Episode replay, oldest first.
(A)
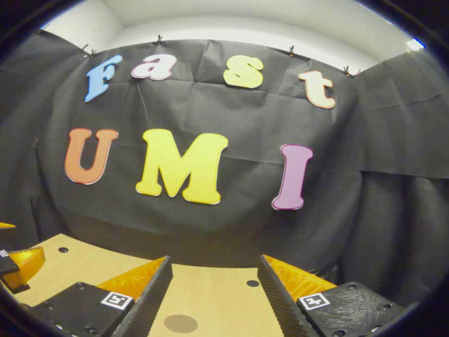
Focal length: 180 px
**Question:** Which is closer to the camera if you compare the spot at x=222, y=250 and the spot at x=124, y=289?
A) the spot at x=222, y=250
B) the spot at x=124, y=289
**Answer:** B

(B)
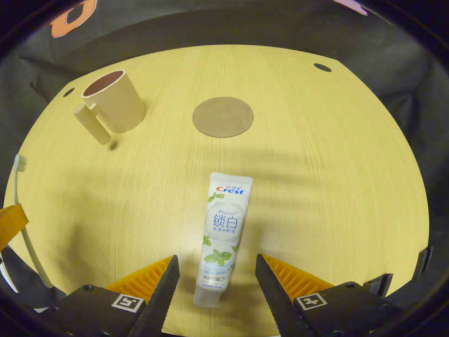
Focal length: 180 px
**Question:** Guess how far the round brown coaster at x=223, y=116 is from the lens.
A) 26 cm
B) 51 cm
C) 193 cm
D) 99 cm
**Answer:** A

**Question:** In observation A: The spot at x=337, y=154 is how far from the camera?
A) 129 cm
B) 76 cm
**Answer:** B

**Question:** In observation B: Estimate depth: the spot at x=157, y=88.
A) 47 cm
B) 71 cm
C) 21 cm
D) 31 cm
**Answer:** D

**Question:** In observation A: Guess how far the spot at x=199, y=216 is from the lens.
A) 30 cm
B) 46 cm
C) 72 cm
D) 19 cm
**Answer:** C

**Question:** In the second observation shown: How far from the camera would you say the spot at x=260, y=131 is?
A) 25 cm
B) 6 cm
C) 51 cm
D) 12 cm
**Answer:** A

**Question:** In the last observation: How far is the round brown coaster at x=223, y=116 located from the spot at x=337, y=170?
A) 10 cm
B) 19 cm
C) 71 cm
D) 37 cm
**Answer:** B

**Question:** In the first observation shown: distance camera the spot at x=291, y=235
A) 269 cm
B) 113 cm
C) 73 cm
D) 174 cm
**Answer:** C

